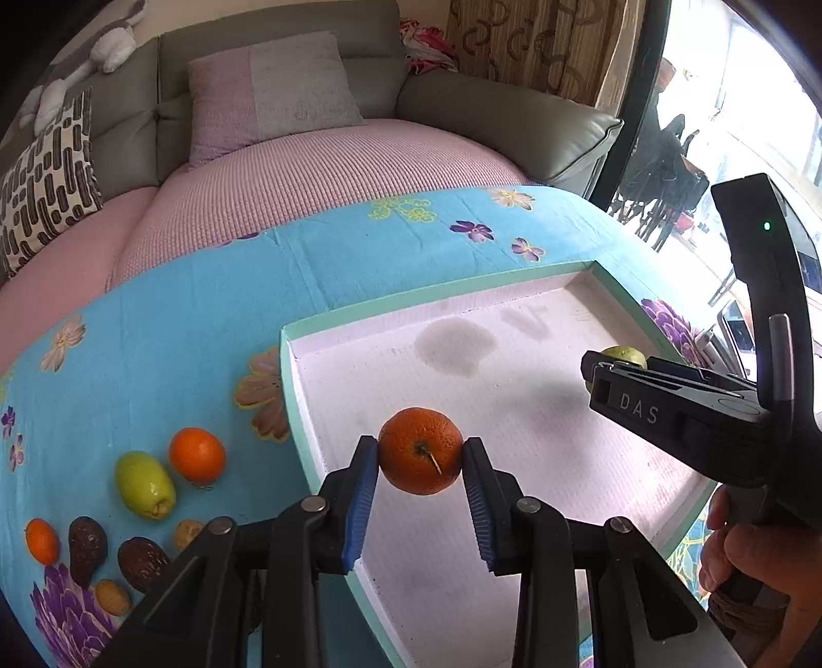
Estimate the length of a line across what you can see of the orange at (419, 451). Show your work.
Physical span ≈ 3.5 cm
Opposite edges: (416, 494), (423, 408)
Apparent span = √((423 − 416)² + (494 − 408)²) = 86 px
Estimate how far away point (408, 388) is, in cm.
20.1
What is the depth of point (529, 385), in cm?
21.2
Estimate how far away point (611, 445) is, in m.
0.188
